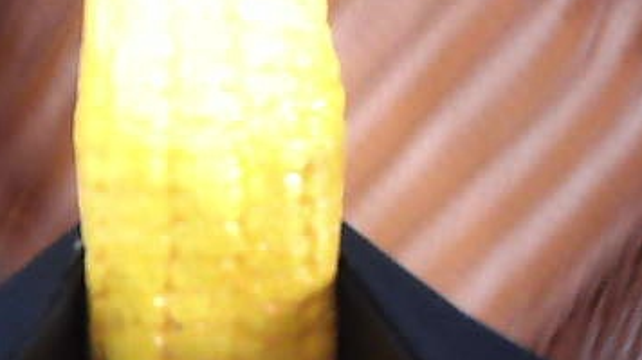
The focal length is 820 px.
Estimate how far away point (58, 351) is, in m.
0.094
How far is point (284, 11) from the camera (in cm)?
10.4
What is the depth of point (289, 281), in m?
0.099
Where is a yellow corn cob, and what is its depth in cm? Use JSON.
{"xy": [210, 105], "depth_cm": 9.8}
